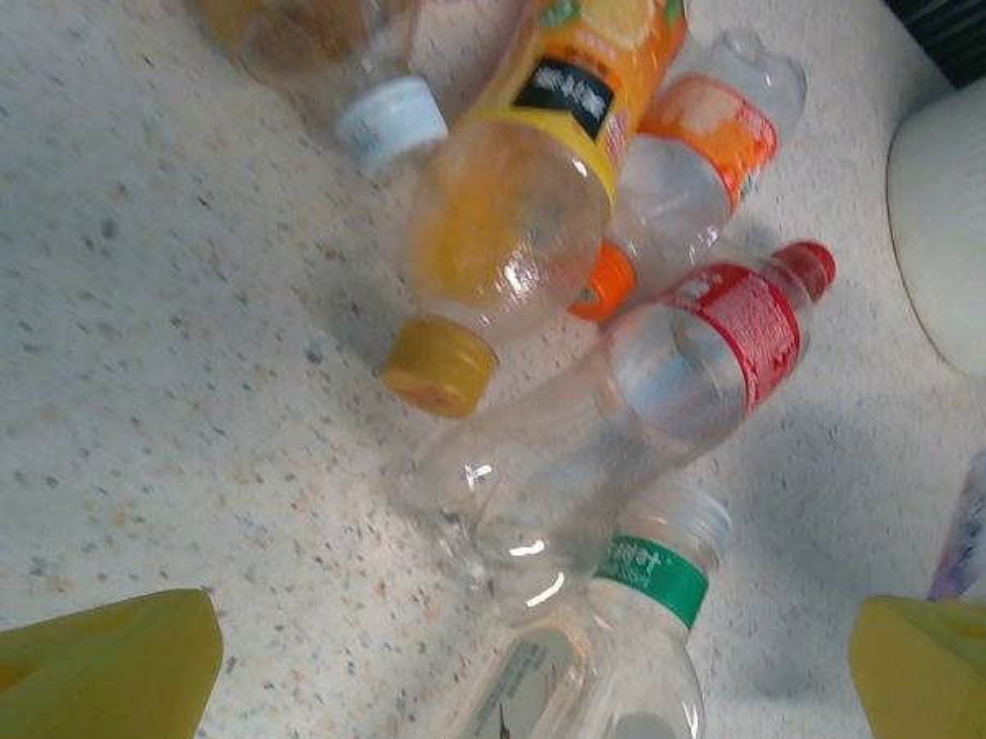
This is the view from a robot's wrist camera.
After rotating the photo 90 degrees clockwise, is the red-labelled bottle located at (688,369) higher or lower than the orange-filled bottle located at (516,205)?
lower

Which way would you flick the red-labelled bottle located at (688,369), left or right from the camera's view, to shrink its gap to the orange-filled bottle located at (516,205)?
left

